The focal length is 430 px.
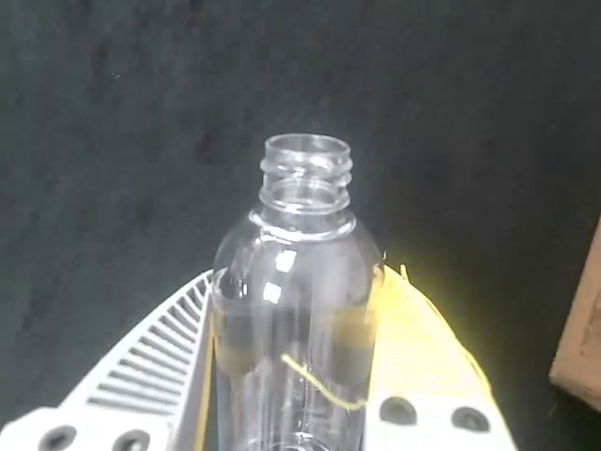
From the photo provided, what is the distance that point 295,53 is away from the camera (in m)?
0.204

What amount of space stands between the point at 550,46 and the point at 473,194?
0.254ft

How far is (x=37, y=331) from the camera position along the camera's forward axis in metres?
0.196

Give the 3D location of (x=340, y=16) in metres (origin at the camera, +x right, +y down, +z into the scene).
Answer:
(0.024, -0.097, 0.204)

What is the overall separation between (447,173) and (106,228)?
0.518ft

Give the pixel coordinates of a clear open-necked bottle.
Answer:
(291, 310)

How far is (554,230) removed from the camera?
18.3 cm

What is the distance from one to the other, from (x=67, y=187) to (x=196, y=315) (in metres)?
0.134

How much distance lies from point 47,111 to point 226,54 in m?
0.093

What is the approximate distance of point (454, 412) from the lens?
0.254 ft

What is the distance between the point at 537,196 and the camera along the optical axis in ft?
0.609

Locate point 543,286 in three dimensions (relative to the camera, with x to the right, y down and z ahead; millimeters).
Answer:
(106, 28, 180)

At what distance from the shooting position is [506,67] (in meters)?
0.194

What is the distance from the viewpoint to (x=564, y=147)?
0.187 meters

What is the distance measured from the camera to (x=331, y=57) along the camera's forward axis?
202 millimetres
